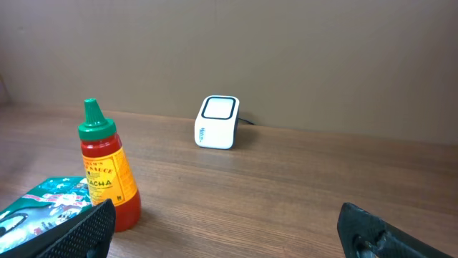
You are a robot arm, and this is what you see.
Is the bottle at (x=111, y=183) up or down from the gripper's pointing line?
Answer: down
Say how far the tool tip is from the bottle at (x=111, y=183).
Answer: 23.9 centimeters
